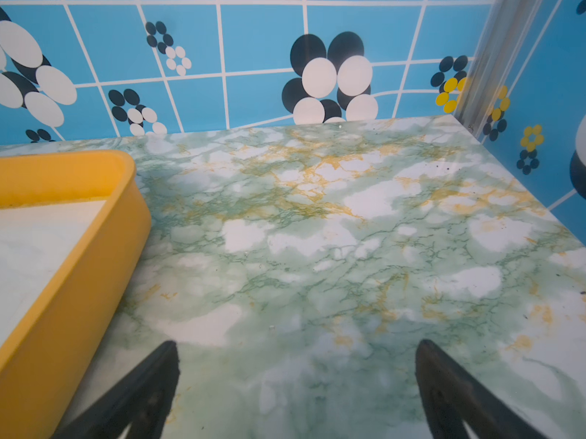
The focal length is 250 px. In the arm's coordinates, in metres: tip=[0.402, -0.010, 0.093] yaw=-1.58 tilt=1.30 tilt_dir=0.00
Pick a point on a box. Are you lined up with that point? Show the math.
Box: at (77, 289)
Going straight down, the gripper lands at: (294, 407)
Gap right in the picture ≈ -0.125 m
Gap up in the picture ≈ 0.042 m
Picture right, in the arm's axes = (cos(yaw), sin(yaw)) = (cos(-1.58), sin(-1.58)) = (-0.009, -1.000)
Picture up, in the arm's axes = (-sin(yaw), cos(yaw)) = (1.000, -0.009)
Move = gap right · picture right + gap up · picture up = -0.125 · (-0.009, -1.000) + 0.042 · (1.000, -0.009) = (0.043, 0.125) m
Target = tip + move = (0.402, -0.010) + (0.043, 0.125) = (0.445, 0.115) m
Length of the move = √(0.043² + 0.125²) = 0.132 m
Lined up (within 0.02 m)? 0.132 ≥ 0.02, so no
